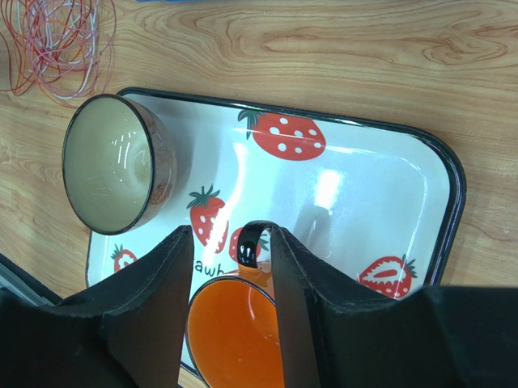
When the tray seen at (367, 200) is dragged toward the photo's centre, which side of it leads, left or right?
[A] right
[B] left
[B]
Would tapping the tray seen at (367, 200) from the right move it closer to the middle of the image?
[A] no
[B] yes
[B]
